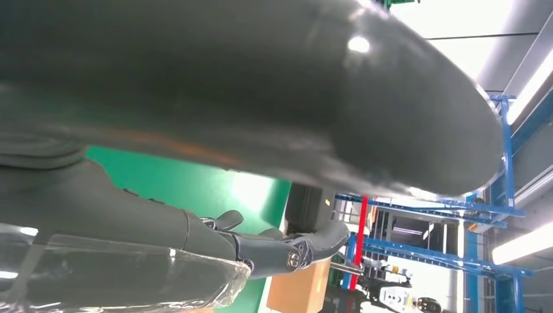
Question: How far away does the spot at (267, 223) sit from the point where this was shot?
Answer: 73.2 cm

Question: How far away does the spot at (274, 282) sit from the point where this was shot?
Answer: 83.5 cm

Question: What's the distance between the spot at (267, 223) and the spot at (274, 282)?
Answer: 22.5 cm

